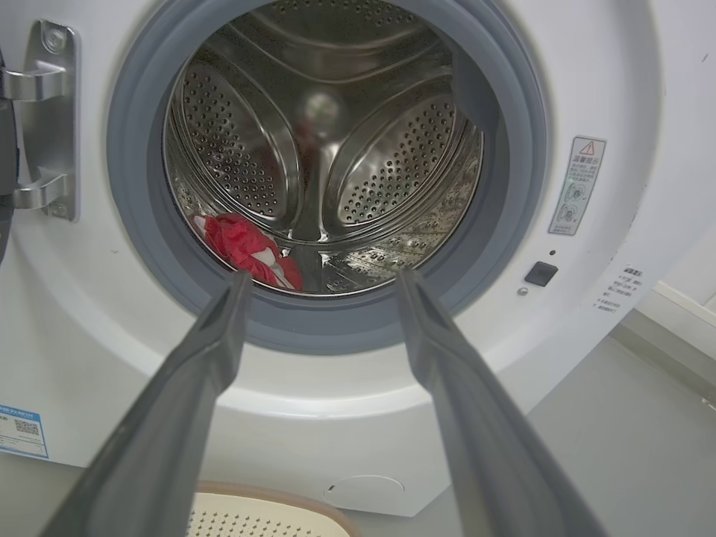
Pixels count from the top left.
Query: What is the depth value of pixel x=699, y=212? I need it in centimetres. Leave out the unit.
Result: 30.8
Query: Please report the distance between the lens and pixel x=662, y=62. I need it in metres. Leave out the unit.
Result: 0.241
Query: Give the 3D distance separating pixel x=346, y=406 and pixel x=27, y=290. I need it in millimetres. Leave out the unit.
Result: 334
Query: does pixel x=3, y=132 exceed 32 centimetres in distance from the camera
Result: No
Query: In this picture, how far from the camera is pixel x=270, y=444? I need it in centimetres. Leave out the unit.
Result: 44.6
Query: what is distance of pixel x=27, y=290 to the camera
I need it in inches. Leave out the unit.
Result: 11.6
